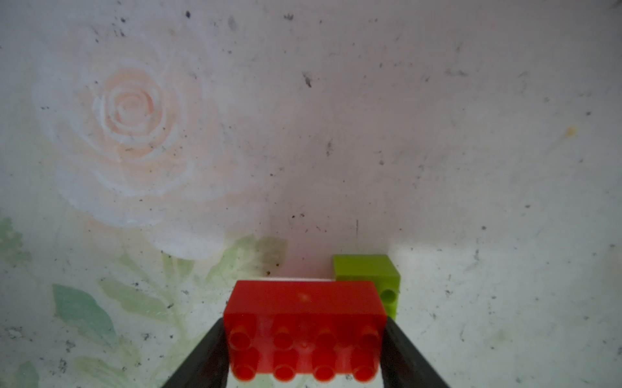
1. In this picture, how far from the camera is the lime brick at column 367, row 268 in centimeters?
Approximately 11.2 centimeters.
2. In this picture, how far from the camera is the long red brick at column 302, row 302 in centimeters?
Approximately 8.7 centimeters.
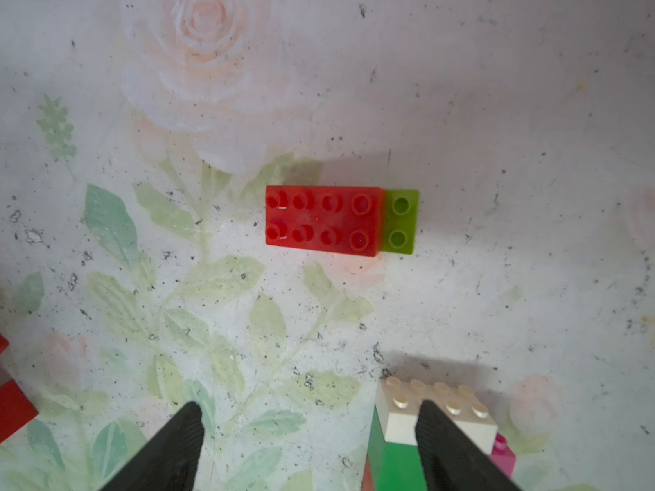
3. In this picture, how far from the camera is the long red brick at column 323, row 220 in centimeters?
Approximately 14.4 centimeters.
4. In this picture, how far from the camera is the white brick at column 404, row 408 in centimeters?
Approximately 16.5 centimeters.
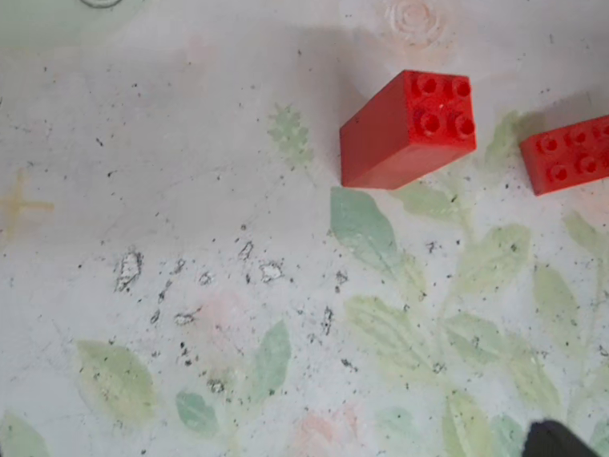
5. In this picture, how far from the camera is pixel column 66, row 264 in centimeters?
Approximately 24.8 centimeters.
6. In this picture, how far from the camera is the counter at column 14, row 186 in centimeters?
Approximately 24.5 centimeters.
